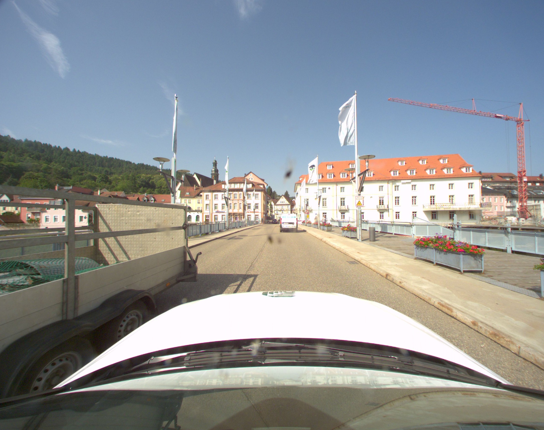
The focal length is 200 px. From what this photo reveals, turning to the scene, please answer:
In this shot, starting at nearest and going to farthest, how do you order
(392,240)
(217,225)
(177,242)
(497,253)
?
1. (177,242)
2. (497,253)
3. (392,240)
4. (217,225)

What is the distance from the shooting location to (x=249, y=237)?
13967 millimetres

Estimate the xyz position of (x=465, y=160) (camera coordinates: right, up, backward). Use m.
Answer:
(46.09, 12.77, -49.54)

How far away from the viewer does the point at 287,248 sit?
9217mm

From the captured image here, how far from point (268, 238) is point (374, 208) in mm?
42989

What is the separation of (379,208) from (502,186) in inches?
2358

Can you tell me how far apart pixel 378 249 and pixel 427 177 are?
50.5m

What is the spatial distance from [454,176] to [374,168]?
54.1 ft

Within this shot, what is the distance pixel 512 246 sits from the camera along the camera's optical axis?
24.7 feet

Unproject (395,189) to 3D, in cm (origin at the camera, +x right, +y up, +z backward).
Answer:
(2849, 566, -4865)

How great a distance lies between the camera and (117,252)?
407cm

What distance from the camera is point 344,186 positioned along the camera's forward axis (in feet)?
166

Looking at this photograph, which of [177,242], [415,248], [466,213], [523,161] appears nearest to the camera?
[177,242]

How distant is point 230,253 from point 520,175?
8622 cm

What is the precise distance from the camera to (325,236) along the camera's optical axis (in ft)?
46.3

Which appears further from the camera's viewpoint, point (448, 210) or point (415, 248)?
point (448, 210)

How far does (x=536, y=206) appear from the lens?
55.7 meters

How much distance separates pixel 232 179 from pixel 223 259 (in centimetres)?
6546

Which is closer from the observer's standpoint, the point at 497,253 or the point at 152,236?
the point at 152,236

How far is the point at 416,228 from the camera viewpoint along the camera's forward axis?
13015mm

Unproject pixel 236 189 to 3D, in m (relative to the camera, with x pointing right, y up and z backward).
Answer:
(-12.15, 7.40, -62.67)

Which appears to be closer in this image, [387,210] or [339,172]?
[387,210]

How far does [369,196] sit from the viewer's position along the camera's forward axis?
49440 mm
